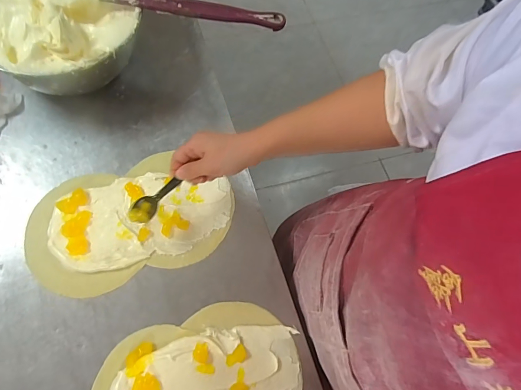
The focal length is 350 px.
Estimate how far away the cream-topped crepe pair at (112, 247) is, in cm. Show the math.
Endpoints: (25, 258), (231, 189)
Physical size ≈ 31.8 cm
Apparent size = √((231 - 25)² + (258 - 189)²) = 217 px
Depth = focal length · physical size / apparent size = 350 · 31.8 / 217 = 51.3 cm
